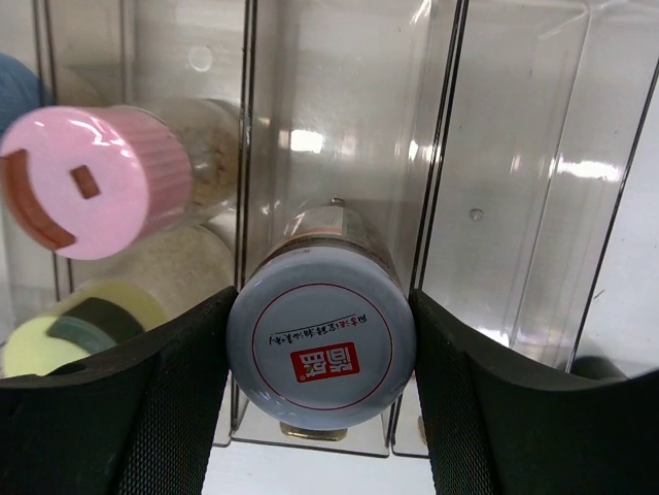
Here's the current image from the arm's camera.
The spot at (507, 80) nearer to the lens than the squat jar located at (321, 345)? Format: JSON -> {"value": false}
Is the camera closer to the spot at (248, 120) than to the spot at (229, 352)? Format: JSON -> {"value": false}
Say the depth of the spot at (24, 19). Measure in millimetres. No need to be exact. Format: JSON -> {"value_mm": 209}
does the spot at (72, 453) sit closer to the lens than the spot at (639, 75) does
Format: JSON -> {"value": true}
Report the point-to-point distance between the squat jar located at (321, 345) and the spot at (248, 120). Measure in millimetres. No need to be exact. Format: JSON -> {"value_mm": 144}
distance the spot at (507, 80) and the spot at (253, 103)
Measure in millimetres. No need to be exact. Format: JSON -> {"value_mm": 135}
